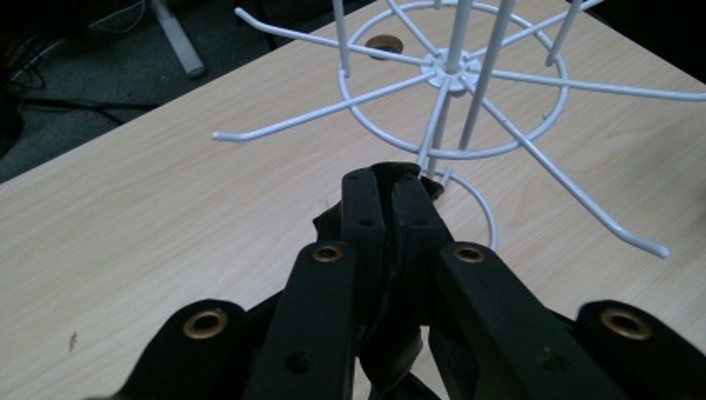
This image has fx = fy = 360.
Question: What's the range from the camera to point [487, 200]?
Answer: 35.9 centimeters.

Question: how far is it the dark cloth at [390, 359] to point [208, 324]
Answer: 4.8 centimeters.

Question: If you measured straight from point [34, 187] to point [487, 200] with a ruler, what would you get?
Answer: 49.1 centimeters.

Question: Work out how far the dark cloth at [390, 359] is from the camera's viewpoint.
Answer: 9.1 centimeters.

